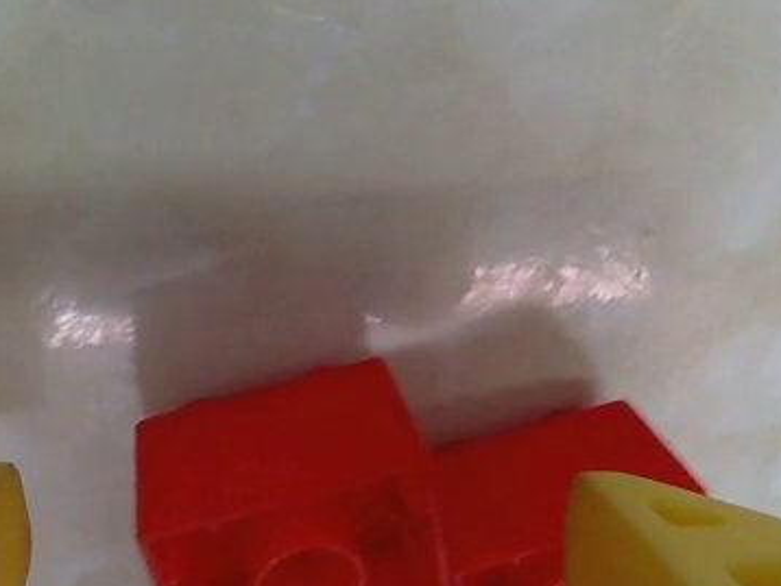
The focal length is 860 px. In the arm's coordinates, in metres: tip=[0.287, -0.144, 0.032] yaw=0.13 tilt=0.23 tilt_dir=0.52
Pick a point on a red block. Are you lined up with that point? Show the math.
Red block: pixel (286, 495)
Where the gripper would land: (296, 511)
Offset right in the image ≈ -0.001 m
Offset up in the image ≈ 0.002 m
Image right, in the arm's axes = (cos(yaw), sin(yaw)) = (cos(0.13), sin(0.13)) = (0.992, 0.130)
Image up, in the arm's axes = (-sin(yaw), cos(yaw)) = (-0.130, 0.992)
Move = offset right × image right + offset up × image up = -0.001 × (0.992, 0.130) + 0.002 × (-0.130, 0.992) = (-0.001, 0.002) m
New position = tip + move = (0.287, -0.144) + (-0.001, 0.002) = (0.286, -0.142) m
Distance to move = √((-0.001)² + 0.002²) = 0.002 m
Lined up (within 0.02 m)? 0.002 < 0.02, so yes
